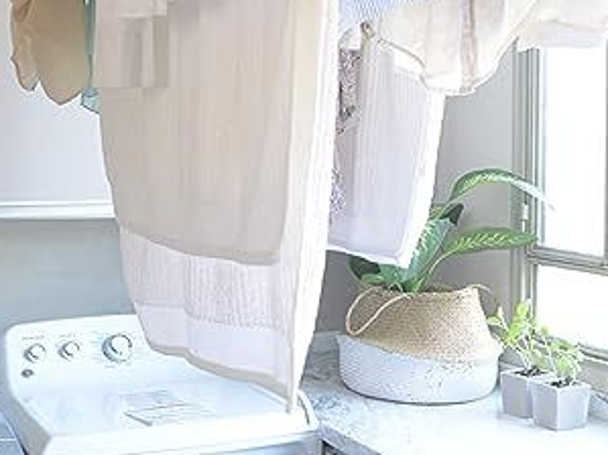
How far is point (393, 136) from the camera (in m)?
1.831
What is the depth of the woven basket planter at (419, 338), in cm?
312.7
